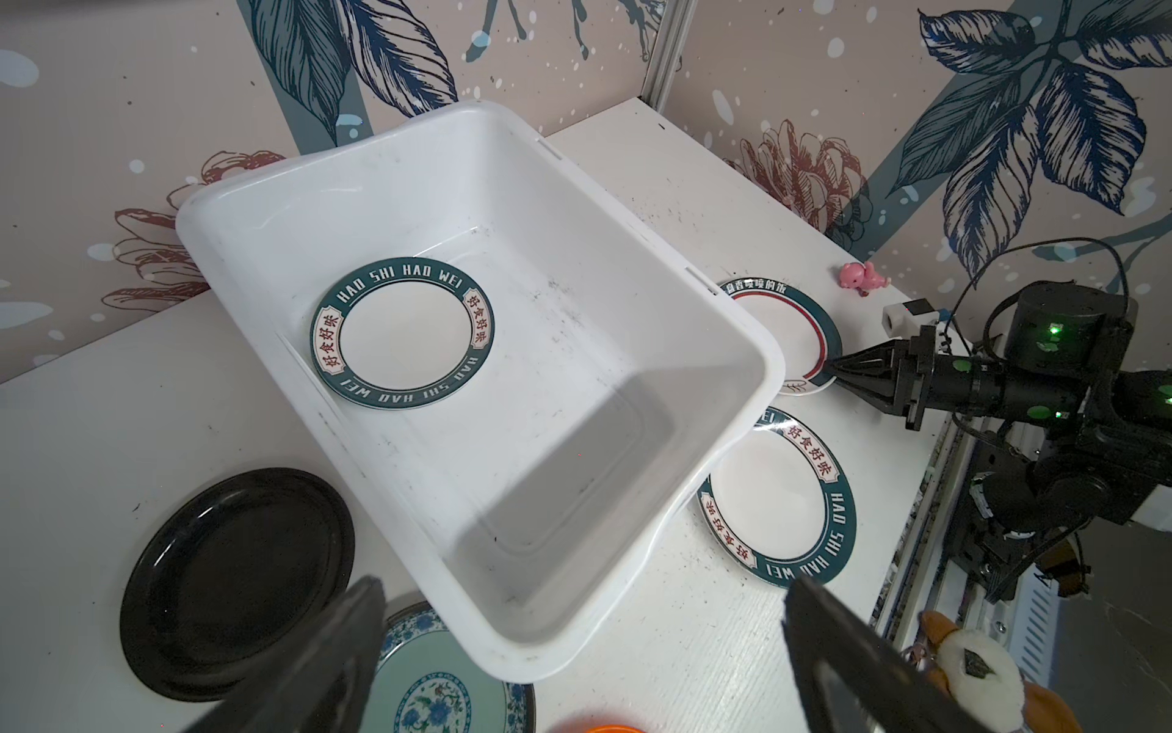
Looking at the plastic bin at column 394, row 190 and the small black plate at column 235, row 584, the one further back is the plastic bin.
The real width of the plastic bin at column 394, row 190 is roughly 31.6 cm.
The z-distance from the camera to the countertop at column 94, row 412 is 36.7 cm.
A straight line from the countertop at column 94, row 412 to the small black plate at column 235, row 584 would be 20.9 cm long.
